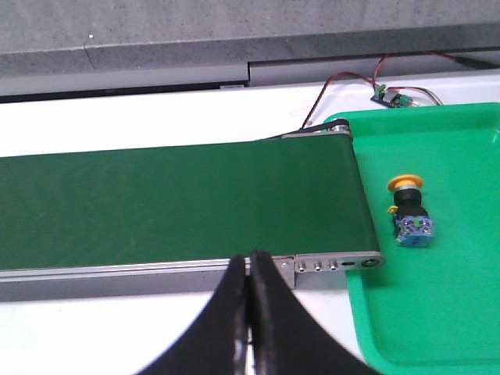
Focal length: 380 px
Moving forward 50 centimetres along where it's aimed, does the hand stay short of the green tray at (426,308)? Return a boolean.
false
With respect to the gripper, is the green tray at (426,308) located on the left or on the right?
right
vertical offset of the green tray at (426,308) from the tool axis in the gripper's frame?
down: 17.5 centimetres
